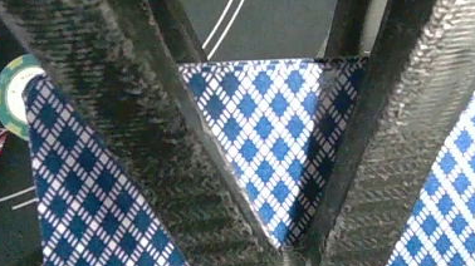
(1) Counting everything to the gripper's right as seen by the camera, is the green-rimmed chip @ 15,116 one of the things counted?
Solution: no
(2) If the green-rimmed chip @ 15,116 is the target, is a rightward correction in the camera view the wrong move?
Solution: yes
